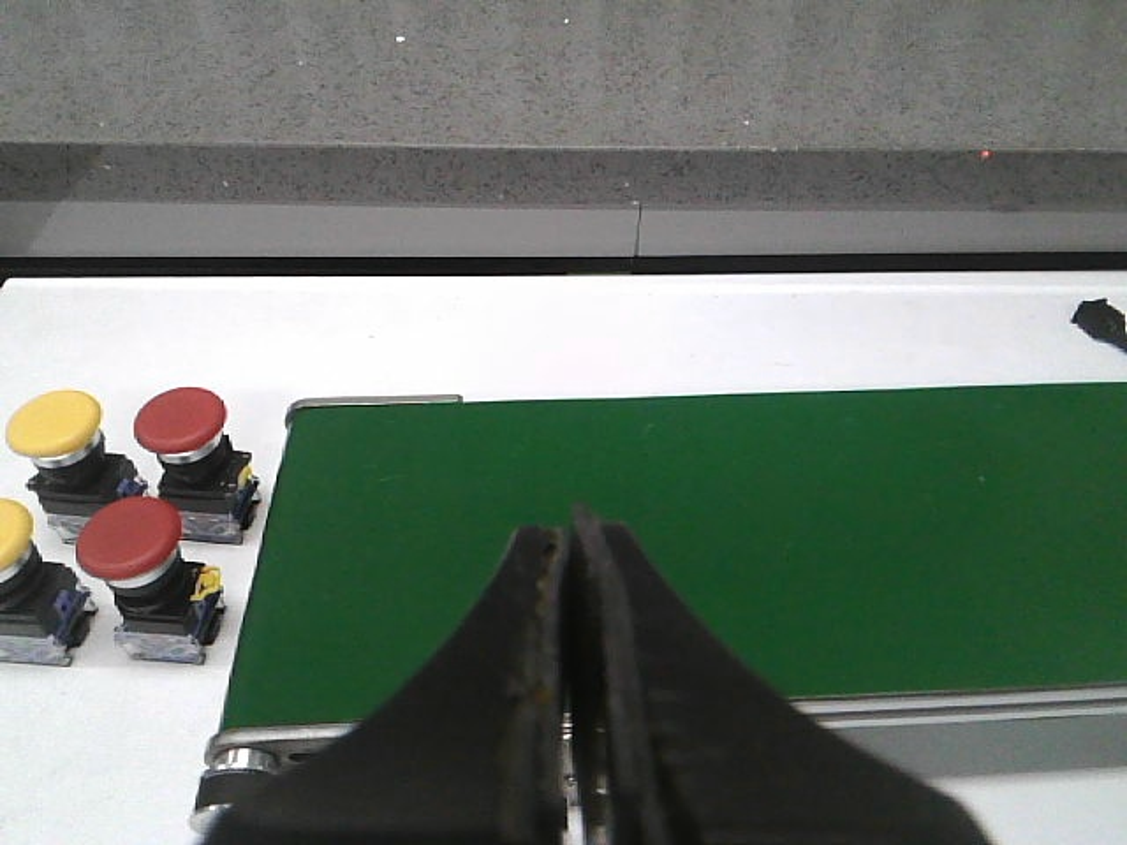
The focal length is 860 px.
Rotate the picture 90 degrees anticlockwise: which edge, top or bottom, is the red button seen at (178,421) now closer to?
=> bottom
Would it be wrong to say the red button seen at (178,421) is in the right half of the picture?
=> yes
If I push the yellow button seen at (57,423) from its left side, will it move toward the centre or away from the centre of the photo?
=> toward the centre
